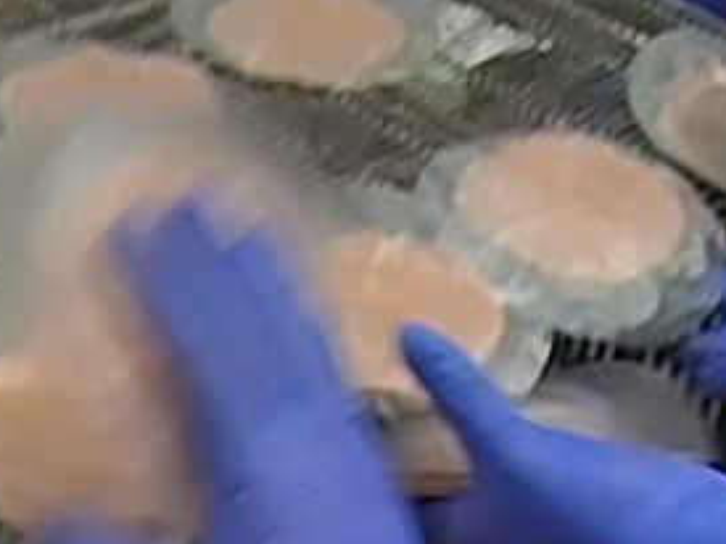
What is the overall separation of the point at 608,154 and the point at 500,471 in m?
0.201

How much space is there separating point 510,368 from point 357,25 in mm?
224

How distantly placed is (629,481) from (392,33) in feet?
0.972

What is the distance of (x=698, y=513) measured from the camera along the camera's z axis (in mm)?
469

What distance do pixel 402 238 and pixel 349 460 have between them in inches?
7.61

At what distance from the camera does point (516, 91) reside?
2.322 feet

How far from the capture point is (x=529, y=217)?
622 mm

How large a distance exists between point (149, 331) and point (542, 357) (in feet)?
0.690

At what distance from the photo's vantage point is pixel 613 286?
59.6cm

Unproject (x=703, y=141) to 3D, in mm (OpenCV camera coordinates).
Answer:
(144, -56, 680)

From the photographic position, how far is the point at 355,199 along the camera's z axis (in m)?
0.609

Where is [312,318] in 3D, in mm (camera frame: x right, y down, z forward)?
(-14, 13, 433)

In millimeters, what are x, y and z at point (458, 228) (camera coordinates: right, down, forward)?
(36, -17, 603)

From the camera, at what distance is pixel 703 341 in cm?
63.6

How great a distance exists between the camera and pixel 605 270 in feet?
1.980

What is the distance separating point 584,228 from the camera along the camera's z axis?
623 millimetres

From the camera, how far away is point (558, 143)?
0.661 m
